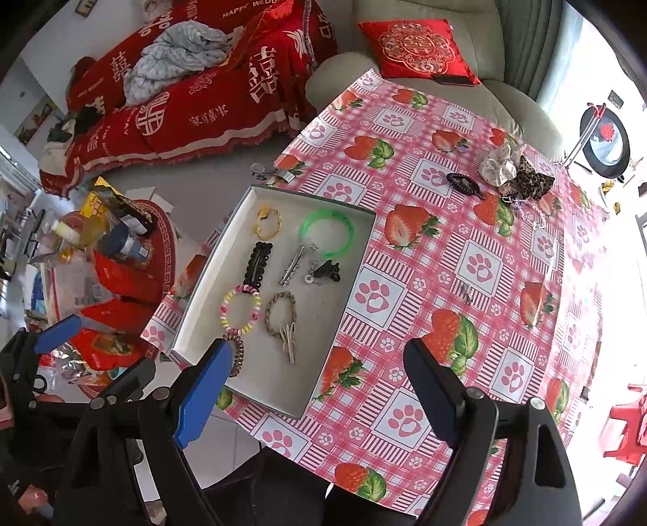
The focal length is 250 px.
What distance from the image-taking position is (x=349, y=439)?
10.82 inches

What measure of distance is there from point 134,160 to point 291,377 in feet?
5.56

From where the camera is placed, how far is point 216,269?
367 mm

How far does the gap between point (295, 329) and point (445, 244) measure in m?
0.25

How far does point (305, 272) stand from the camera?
13.85 inches

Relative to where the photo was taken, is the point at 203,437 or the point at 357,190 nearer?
the point at 357,190

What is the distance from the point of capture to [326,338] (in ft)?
1.04

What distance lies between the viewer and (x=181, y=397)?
74mm

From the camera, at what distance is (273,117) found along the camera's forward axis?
36.12 inches

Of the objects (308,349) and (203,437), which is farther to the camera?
(203,437)

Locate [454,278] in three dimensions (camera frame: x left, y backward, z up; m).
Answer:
(-0.200, -0.323, -0.003)

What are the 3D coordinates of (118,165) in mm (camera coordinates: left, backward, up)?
(1410, -1212, 787)

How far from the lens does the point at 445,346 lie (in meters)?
0.29

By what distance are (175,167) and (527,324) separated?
1.71m

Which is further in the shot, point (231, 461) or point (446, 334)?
point (231, 461)

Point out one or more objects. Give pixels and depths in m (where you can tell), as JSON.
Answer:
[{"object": "leopard scrunchie", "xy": [530, 180]}, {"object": "black spiral hair tie", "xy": [465, 184]}, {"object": "white scrunchie", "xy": [500, 166], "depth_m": 0.333}]

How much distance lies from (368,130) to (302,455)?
0.58 m

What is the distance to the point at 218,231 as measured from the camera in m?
0.39
